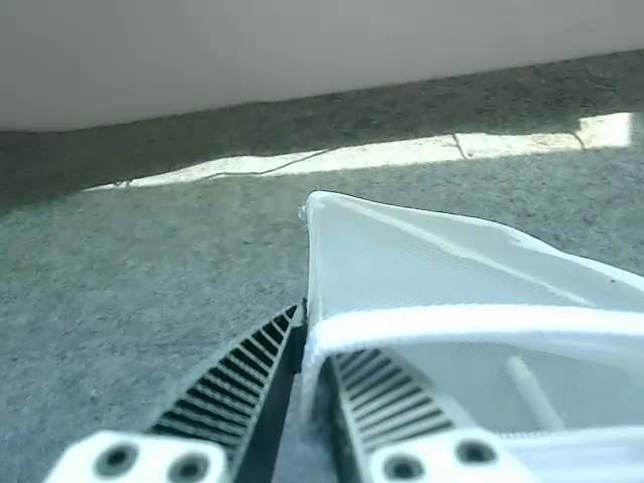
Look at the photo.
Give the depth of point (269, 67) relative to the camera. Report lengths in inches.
Roughly 19.1 in.
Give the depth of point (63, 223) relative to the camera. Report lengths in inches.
Roughly 16.8 in.
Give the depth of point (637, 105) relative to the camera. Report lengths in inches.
Roughly 15.9 in.
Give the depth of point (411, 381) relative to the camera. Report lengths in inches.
Roughly 3.8 in.
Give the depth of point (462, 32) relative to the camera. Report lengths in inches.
Roughly 17.8 in.
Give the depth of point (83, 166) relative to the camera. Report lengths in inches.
Roughly 19.1 in.
